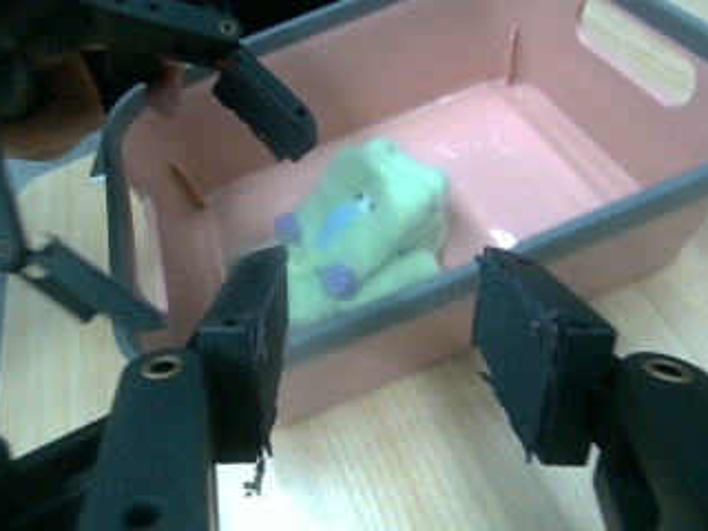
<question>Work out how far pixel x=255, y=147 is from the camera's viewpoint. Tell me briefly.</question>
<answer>Looks like 0.31 metres.</answer>
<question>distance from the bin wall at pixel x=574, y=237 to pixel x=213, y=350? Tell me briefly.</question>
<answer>My estimate is 0.13 metres.</answer>
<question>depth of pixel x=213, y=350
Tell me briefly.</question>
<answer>0.07 metres, roughly.</answer>
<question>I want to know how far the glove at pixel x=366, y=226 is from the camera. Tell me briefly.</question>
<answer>Depth: 0.23 metres.</answer>
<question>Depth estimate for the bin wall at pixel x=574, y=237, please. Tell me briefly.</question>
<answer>Looks like 0.16 metres.</answer>
